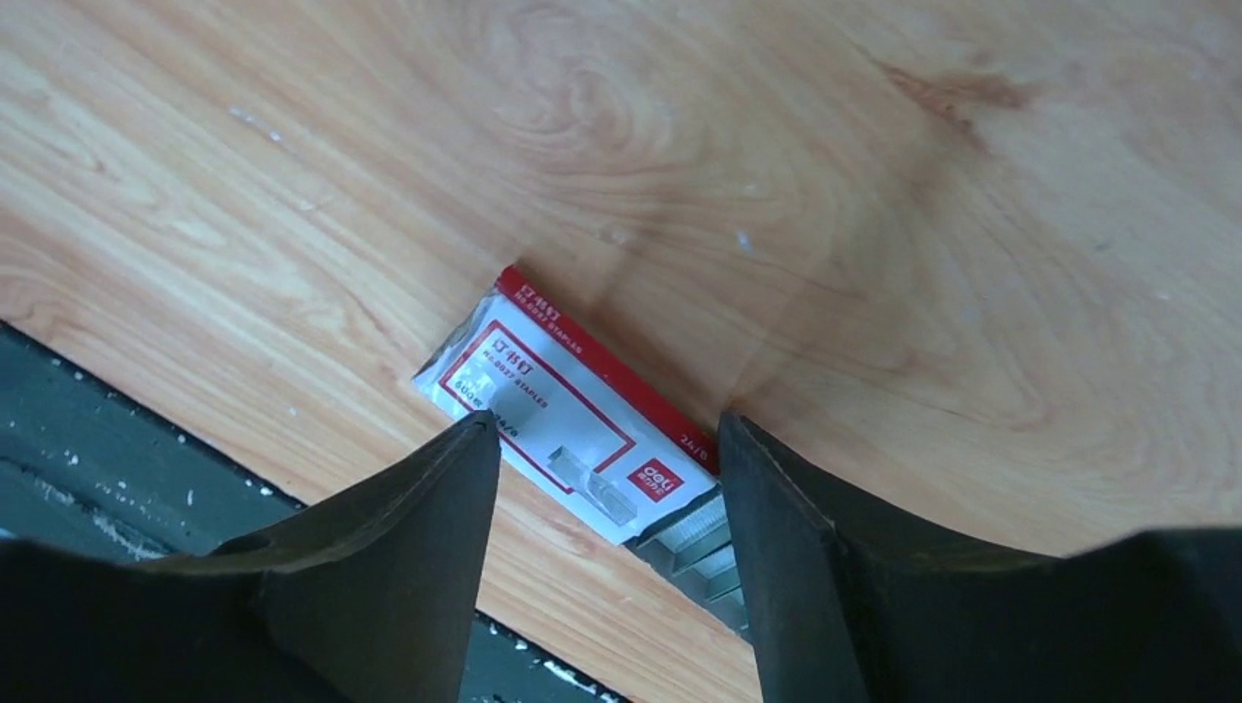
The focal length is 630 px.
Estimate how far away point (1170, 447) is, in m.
0.126
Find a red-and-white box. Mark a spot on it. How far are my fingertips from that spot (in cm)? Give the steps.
Where the fingertips would meet: at (589, 424), depth ≈ 14.9 cm
Red-and-white box: at (596, 438), depth ≈ 14.8 cm
Ahead = object depth - fingertip depth = 14.8 - 14.9 = -0.1 cm
Right of the fingertips ≈ 0.2 cm
Down from the fingertips ≈ 0.3 cm
Distance = sqrt(ahead^2 + right^2 + down^2) = sqrt((-0.1)^2 + 0.2^2 + 0.3^2) = 0.4 cm
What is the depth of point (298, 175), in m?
0.144
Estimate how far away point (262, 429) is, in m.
0.195
